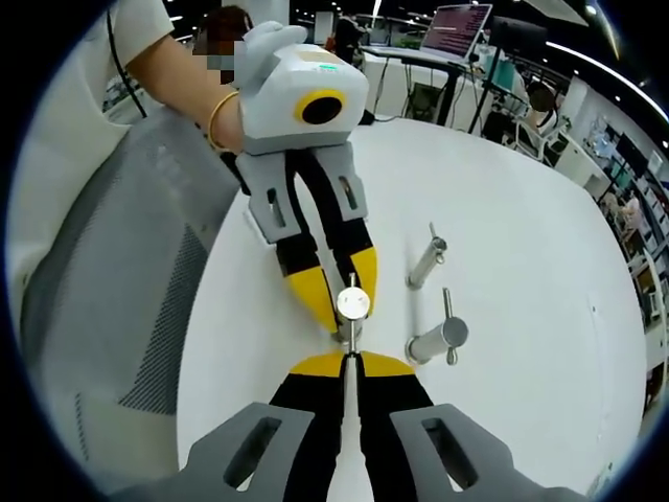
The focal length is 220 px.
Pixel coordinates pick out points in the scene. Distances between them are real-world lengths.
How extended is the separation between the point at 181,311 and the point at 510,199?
511 mm

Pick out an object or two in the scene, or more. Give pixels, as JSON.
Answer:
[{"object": "cotter pin", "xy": [351, 341]}]

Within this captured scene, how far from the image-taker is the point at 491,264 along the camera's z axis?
0.223m

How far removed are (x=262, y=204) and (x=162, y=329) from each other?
0.179 metres

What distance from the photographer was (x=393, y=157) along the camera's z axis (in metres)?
0.327

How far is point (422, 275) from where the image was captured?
181 mm

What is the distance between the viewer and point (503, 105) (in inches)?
49.91

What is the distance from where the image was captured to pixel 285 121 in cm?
9.4

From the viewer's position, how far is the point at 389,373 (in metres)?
0.084

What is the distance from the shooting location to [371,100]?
1648 mm

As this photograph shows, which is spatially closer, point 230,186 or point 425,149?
point 230,186

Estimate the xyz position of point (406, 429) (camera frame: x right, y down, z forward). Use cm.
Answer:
(1.7, 4.8, 4.6)

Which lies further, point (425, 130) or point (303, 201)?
point (425, 130)

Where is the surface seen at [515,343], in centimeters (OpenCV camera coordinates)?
(18.0, 9.2, 16.9)

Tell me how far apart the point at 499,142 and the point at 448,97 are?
1607 mm

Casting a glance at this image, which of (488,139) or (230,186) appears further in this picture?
(488,139)

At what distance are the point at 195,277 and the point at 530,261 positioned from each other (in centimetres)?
43.2

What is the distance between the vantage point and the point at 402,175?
29.9cm
